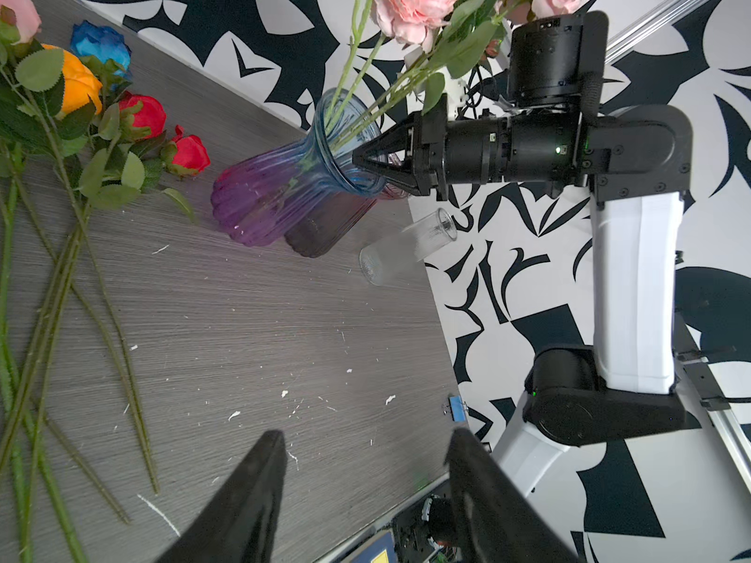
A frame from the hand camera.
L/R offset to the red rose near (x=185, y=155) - left: 0.24m
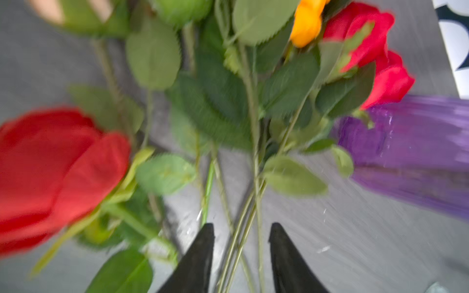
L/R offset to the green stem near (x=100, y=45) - left: 0.09m
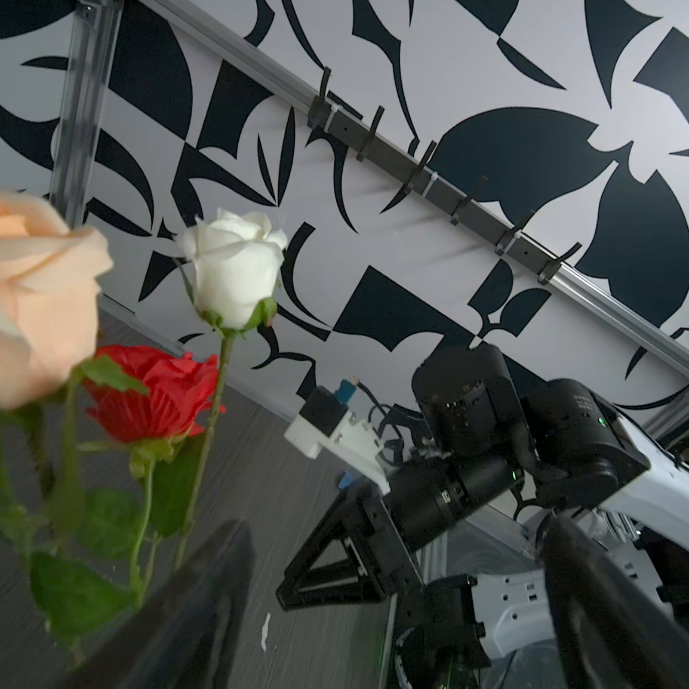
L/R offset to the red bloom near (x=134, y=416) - left: 0.14m
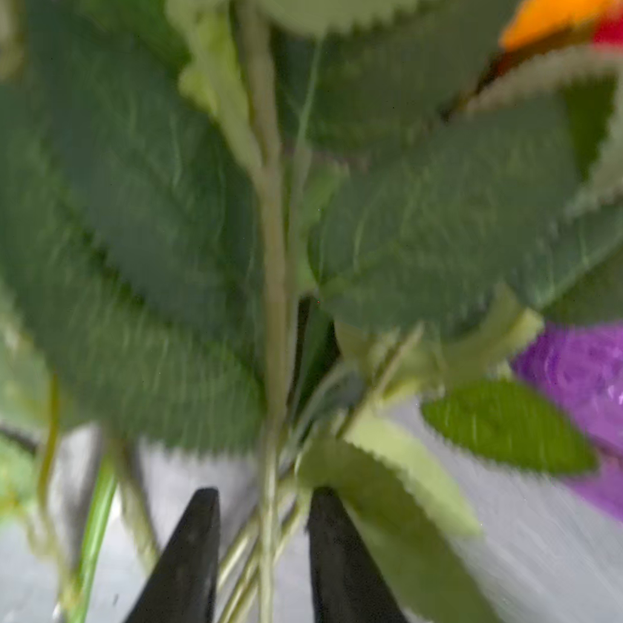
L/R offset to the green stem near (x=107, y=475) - left: 0.04m
